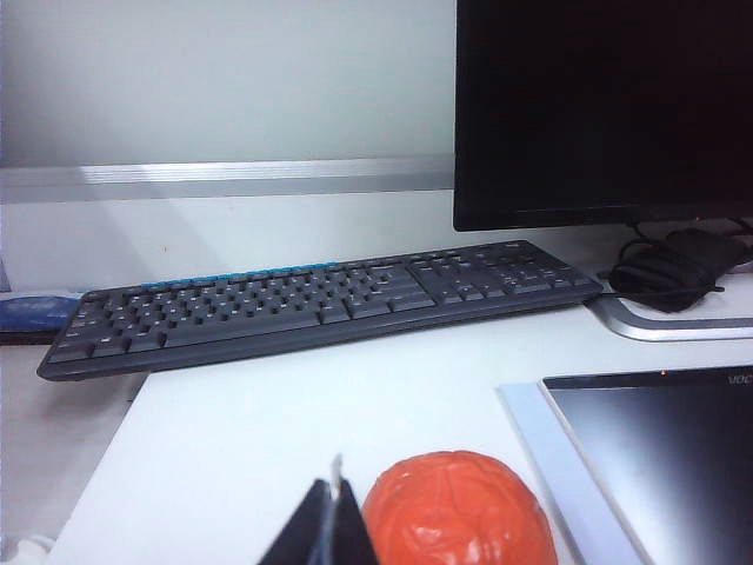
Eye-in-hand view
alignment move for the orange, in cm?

3.5 centimetres to the right / 7.9 centimetres down

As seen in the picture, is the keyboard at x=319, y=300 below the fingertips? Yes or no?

no

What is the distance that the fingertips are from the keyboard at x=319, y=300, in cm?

34.9 centimetres

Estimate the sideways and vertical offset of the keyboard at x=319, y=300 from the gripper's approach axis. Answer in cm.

4.9 centimetres to the left / 14.6 centimetres down

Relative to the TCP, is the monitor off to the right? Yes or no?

yes

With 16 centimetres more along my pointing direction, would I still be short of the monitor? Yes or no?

yes

